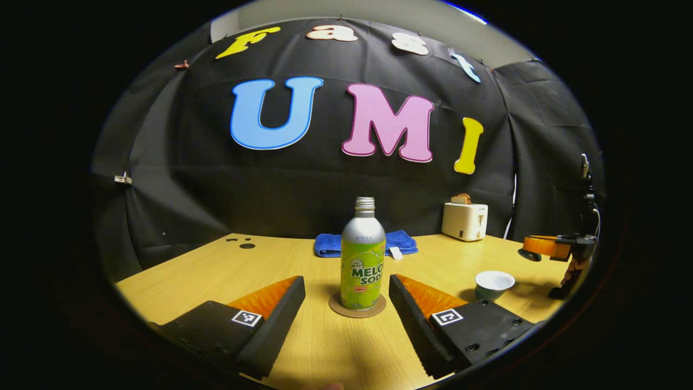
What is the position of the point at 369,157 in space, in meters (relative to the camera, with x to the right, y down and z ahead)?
(0.079, -0.155, 0.579)

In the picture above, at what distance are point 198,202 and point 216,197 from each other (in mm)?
91

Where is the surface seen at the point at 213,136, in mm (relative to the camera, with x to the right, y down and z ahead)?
(-501, -259, 467)

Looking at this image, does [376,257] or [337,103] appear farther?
[337,103]

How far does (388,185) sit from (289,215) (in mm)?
371

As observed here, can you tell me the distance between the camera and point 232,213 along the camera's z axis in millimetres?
537

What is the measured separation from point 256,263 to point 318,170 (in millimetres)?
371

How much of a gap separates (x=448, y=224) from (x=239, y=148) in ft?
2.905

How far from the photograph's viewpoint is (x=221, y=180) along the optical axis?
1.652 ft

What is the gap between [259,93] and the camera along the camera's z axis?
0.456 meters

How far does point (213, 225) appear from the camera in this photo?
1.696ft

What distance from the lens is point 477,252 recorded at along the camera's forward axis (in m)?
0.410

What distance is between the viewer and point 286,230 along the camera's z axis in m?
0.581

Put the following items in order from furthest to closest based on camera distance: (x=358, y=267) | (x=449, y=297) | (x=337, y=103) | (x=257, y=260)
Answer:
1. (x=337, y=103)
2. (x=257, y=260)
3. (x=358, y=267)
4. (x=449, y=297)

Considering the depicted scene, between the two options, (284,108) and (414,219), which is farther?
(414,219)

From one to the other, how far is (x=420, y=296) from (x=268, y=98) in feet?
2.234

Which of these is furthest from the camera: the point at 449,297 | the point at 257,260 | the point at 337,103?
the point at 337,103

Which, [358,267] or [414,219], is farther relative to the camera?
[414,219]

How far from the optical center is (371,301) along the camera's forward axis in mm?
210

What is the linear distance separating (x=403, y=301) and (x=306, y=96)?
0.642 metres

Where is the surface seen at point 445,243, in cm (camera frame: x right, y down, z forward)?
(37.3, 19.6, 55.3)

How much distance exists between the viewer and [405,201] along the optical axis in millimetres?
635

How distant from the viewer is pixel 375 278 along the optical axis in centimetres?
20.8
